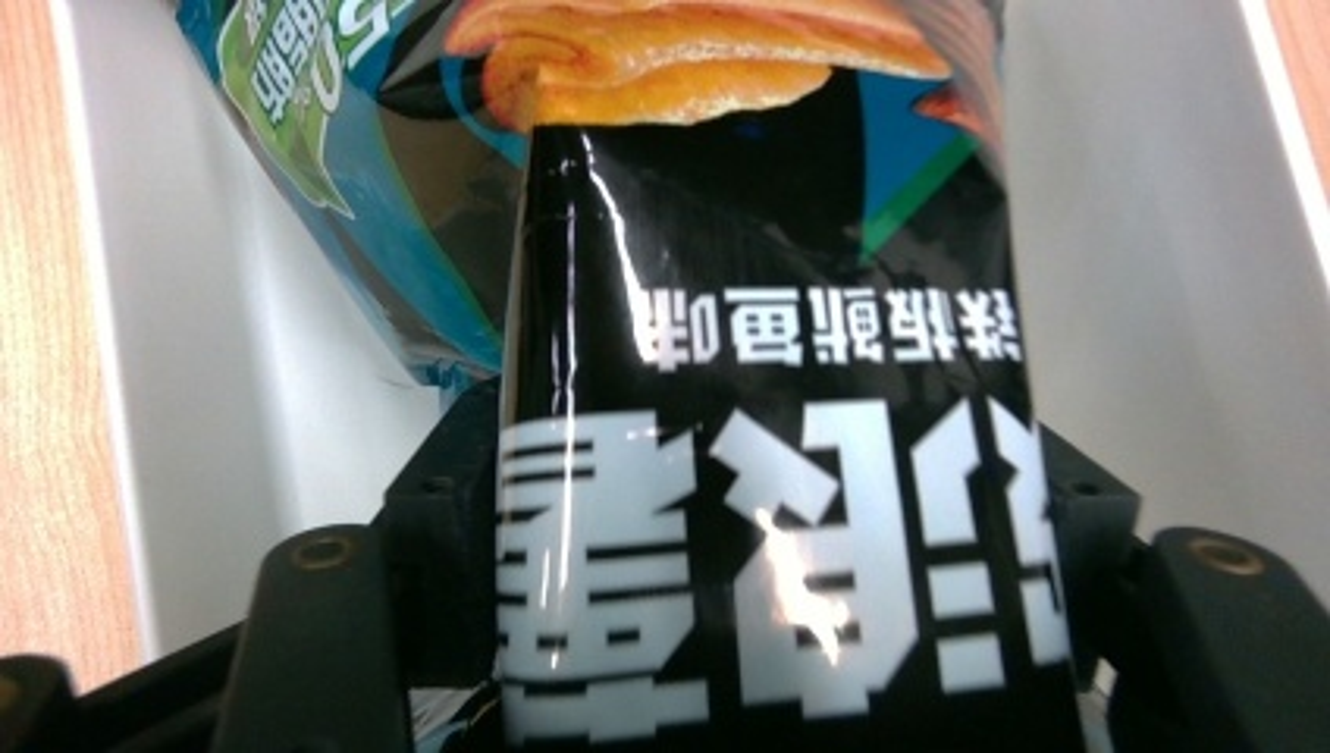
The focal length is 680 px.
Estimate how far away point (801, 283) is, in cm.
6.1
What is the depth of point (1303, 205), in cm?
11.2
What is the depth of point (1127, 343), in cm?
14.6
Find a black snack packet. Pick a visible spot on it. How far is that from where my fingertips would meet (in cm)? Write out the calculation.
Where the fingertips would meet: pixel (717, 415), depth: about 11.2 cm
Black snack packet: pixel (779, 563), depth: about 5.8 cm
Ahead = object depth - fingertip depth = 5.8 - 11.2 = -5.4 cm
Right of the fingertips: about 0.1 cm
Down from the fingertips: about 0.9 cm
Distance = sqrt(ahead^2 + right^2 + down^2) = sqrt((-5.4)^2 + 0.1^2 + 0.9^2) = 5.5 cm
